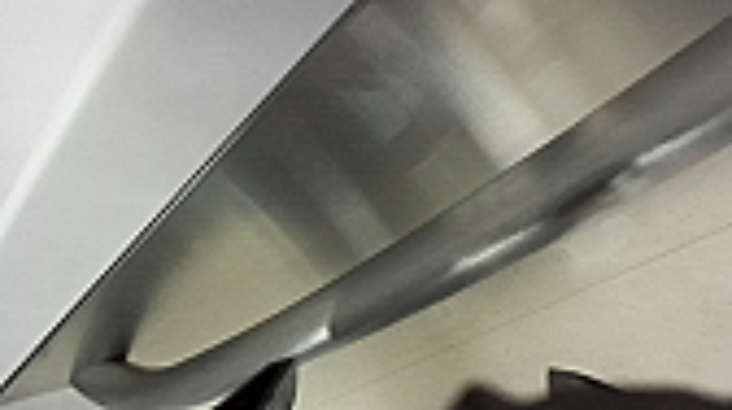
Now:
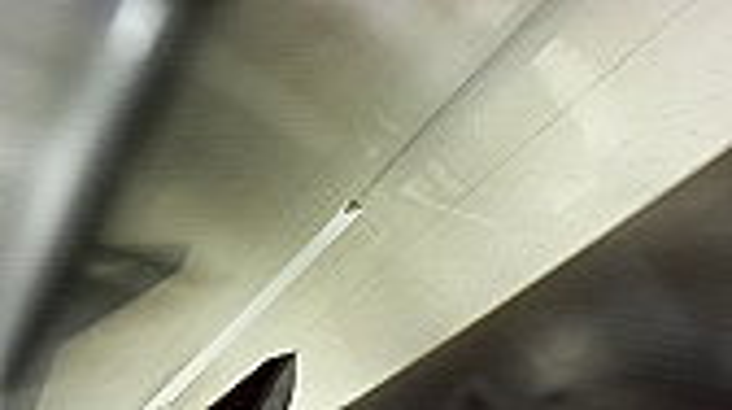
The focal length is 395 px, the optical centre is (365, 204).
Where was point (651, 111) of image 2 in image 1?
out of view
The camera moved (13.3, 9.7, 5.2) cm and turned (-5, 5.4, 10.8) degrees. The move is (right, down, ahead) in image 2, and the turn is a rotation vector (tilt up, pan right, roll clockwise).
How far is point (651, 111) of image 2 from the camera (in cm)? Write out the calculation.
In image 1: out of view, so can't triangulate
Depth ≈ 63.6 cm
